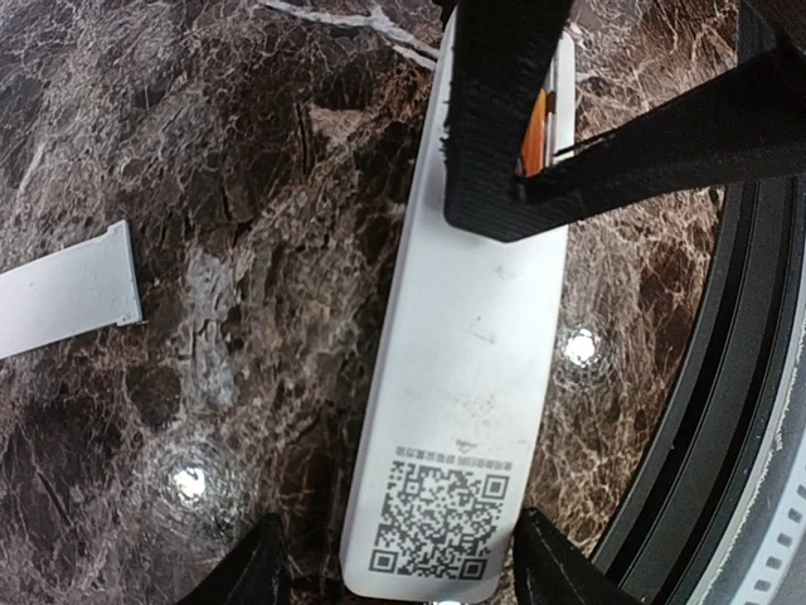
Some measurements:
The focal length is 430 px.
What horizontal-and-vertical displacement aligns the gripper with the slim white plastic remote control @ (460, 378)?
0.011 m right, 0.040 m up

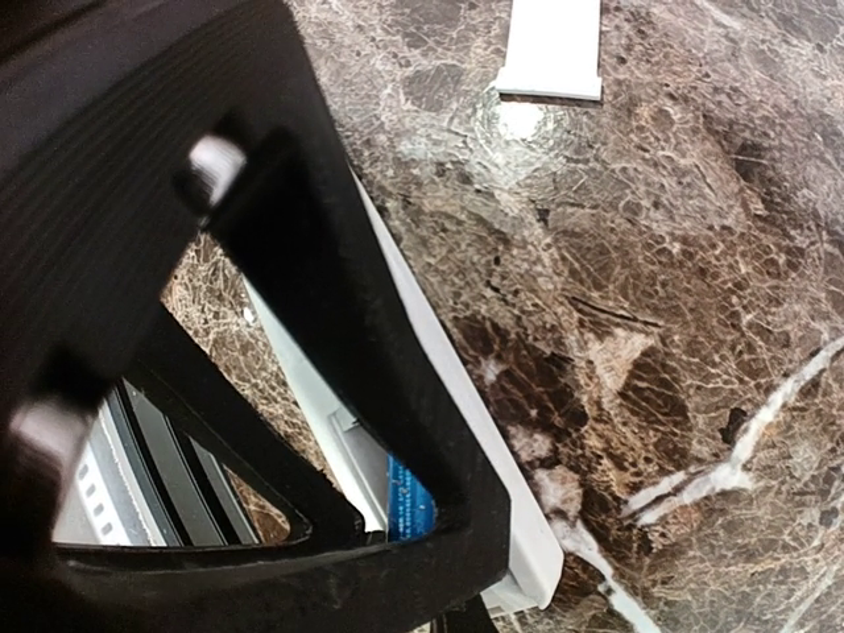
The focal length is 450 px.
What horizontal-and-vertical displacement aligns the gripper with the blue battery?
0.000 m right, 0.011 m up

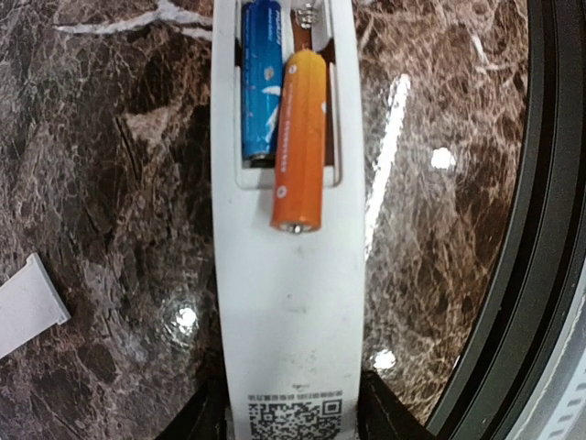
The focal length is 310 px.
What horizontal-and-vertical displacement aligns the gripper with the blue battery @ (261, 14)?
0.008 m left, 0.107 m up

